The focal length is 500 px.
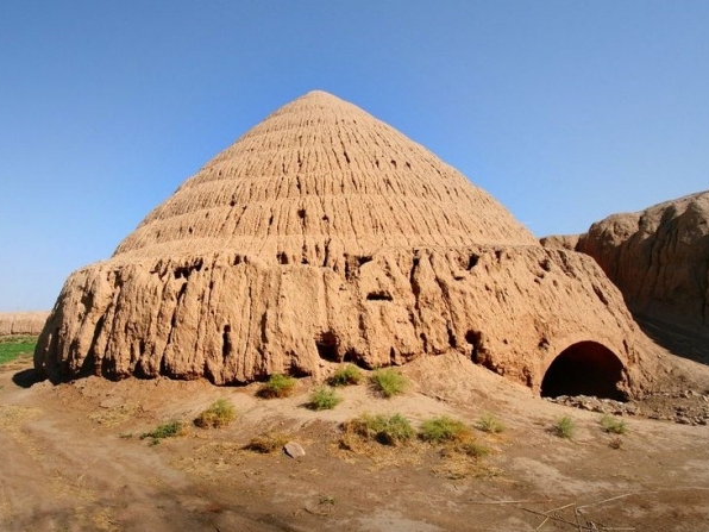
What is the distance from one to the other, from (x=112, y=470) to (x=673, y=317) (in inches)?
917

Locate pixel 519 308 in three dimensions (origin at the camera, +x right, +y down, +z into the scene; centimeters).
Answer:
(496, 129, 1499)

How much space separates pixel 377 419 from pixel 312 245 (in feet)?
20.5

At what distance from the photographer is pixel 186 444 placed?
10.6 metres

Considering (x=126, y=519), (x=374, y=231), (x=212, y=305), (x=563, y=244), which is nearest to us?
(x=126, y=519)

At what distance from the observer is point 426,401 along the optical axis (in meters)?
12.5

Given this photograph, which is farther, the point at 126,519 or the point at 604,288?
the point at 604,288

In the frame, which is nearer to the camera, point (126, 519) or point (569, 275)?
point (126, 519)

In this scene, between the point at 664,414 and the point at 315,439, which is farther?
the point at 664,414

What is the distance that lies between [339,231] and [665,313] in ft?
55.2

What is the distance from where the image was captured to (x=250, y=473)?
9.06m

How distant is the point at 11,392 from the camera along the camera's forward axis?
53.6ft

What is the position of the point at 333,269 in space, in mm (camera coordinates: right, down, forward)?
(-621, 104, 14780)

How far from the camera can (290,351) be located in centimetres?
1315

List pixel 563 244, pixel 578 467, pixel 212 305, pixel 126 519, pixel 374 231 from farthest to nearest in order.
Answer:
pixel 563 244
pixel 374 231
pixel 212 305
pixel 578 467
pixel 126 519

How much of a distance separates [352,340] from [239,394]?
327 centimetres

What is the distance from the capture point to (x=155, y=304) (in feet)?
46.9

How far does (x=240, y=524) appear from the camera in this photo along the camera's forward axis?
23.3 feet

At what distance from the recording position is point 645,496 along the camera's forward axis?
8122 mm

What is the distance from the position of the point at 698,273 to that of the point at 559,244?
9.32m

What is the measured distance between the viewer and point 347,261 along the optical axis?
15.0 meters

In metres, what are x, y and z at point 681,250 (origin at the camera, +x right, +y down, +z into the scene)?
(15.24, -0.73, 23.24)

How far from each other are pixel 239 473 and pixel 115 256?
13.1 metres
